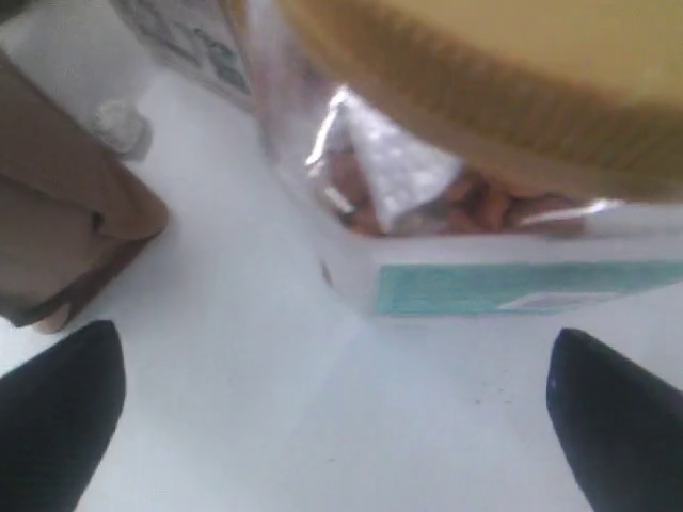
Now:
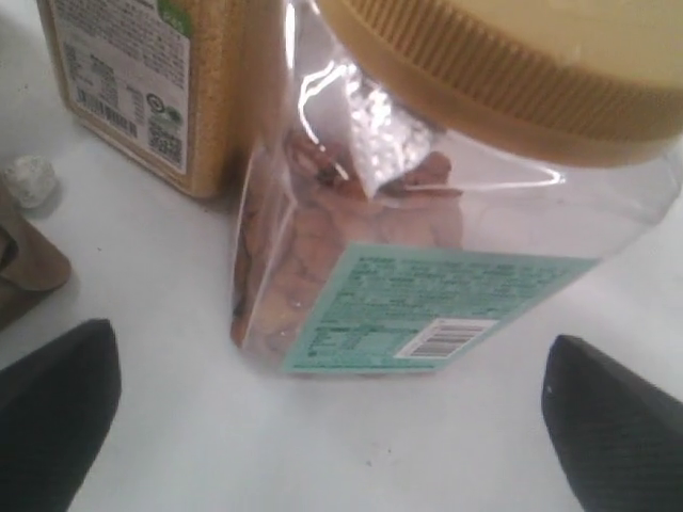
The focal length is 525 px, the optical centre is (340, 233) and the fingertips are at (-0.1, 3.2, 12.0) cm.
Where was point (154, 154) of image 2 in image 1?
[223, 85]
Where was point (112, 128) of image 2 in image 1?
[180, 61]
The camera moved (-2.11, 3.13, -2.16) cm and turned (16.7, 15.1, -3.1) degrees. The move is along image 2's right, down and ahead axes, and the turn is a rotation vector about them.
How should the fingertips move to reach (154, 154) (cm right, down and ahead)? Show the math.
Match in image 1: (223, 85)
Lens distortion: small
Without the rotation = (223, 85) rotated by (-16.7, -15.1, 3.1) degrees = (77, 226)
Parallax in x = 77 - 154 = -77 px
Pixels from centre = 77 - 340 = -263 px
Depth = (focal length * move right - pixels from centre * move ahead) / parallax = (525 * (-2.11) - (-263) * (-2.16)) / (-77) = (-1107.75 - 568.08) / (-77) = -1675.83 / (-77) = 21.8 cm
Right of the camera = (x - centre x) * depth / focal length = (154 - 340) * 21.8 / 525 = -7.7 cm
Down from the camera = (y - centre y) * depth / focal length = (154 - 233) * 21.8 / 525 = -3.3 cm
From the fingertips = (right, down, depth) - fingertips = (-7.7, -3.3, 21.8) - (-0.1, 3.2, 12.0) = (-7.6, -6.5, 9.8) cm
Between the fingers? no
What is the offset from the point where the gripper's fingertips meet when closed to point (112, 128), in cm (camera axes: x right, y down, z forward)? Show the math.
Match in image 1: (180, 61)
Lens distortion: small
Without the rotation = (180, 61) rotated by (-16.7, -15.1, 3.1) degrees = (32, 197)
Parallax in x = 32 - 112 = -80 px
Pixels from centre = 32 - 340 = -308 px
Depth = (focal length * move right - pixels from centre * move ahead) / parallax = (525 * (-2.11) - (-308) * (-2.16)) / (-80) = (-1107.75 - 665.28) / (-80) = -1773.03 / (-80) = 22.2 cm
Right of the camera = (x - centre x) * depth / focal length = (112 - 340) * 22.2 / 525 = -9.6 cm
Down from the camera = (y - centre y) * depth / focal length = (128 - 233) * 22.2 / 525 = -4.4 cm
From the fingertips = (right, down, depth) - fingertips = (-9.6, -4.4, 22.2) - (-0.1, 3.2, 12.0) = (-9.5, -7.6, 10.2) cm
Between the fingers? no
